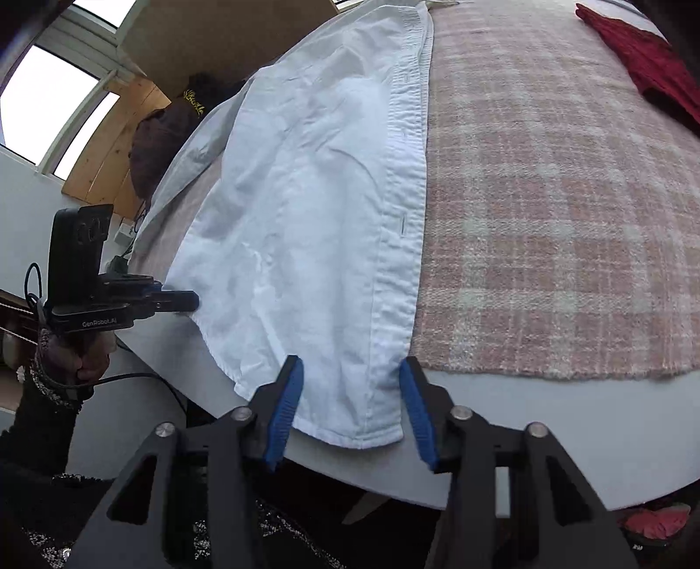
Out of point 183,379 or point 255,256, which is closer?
point 255,256

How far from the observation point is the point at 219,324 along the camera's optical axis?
17.9cm

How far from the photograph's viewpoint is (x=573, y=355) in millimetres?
82

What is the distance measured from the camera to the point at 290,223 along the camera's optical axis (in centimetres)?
15.9

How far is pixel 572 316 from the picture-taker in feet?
0.280

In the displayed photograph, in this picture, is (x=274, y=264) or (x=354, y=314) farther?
(x=274, y=264)

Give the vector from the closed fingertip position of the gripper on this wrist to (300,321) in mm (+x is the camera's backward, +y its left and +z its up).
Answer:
(-10, 27, 21)

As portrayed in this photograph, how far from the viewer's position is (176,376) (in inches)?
8.59

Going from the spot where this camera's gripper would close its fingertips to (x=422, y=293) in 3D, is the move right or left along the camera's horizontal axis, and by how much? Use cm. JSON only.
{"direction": "right", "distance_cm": 3.3}

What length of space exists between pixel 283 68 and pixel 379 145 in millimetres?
233

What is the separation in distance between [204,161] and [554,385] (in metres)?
0.431

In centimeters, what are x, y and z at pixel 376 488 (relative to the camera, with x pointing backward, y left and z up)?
(-10.8, -1.3, -9.7)

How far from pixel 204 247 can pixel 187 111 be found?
444 mm

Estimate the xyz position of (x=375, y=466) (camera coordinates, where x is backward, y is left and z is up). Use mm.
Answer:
(-112, -12, -85)

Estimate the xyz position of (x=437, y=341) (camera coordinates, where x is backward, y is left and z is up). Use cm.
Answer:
(-11.4, -3.9, -2.2)

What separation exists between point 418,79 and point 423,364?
0.196 m

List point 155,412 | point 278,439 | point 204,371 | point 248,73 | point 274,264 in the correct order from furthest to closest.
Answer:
1. point 155,412
2. point 248,73
3. point 204,371
4. point 274,264
5. point 278,439

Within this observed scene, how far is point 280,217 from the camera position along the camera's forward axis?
0.166 meters

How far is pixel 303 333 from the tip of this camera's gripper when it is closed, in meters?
0.031

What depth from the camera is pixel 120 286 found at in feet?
0.520

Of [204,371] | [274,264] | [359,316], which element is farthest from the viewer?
[204,371]

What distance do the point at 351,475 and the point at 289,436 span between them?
0.044 m

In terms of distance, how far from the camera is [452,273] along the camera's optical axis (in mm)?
119

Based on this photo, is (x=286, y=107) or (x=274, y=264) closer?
(x=274, y=264)

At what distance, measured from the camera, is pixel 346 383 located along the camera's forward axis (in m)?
0.120

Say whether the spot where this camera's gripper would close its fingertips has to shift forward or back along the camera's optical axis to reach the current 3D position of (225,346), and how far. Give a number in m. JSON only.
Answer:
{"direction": "forward", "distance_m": 0.044}

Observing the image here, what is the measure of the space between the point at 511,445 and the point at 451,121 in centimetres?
17.6
